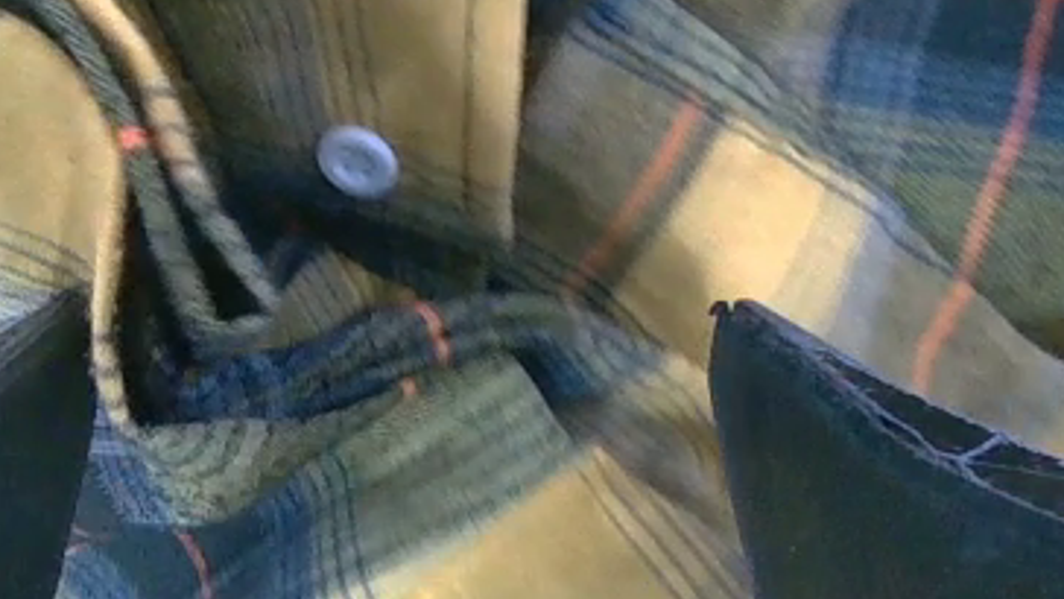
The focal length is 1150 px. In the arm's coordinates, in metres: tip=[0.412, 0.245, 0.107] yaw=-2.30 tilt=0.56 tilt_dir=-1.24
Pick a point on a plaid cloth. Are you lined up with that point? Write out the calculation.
Plaid cloth: pixel (963, 83)
Going straight down, the gripper lands at: (340, 240)
Gap right in the picture ≈ 0.104 m
Gap up in the picture ≈ 0.020 m
Picture right, in the arm's axes = (cos(yaw), sin(yaw)) = (cos(-2.30), sin(-2.30)) = (-0.666, -0.746)
Picture up, in the arm's axes = (-sin(yaw), cos(yaw)) = (0.746, -0.666)
Move = gap right * picture right + gap up * picture up = 0.104 * (-0.666, -0.746) + 0.020 * (0.746, -0.666) = (-0.054, -0.091) m
New position = tip + move = (0.412, 0.245) + (-0.054, -0.091) = (0.358, 0.154) m
Length of the move = sqrt((-0.054)^2 + (-0.091)^2) = 0.106 m
Lined up (within 0.02 m)? 0.106 >= 0.02, so no
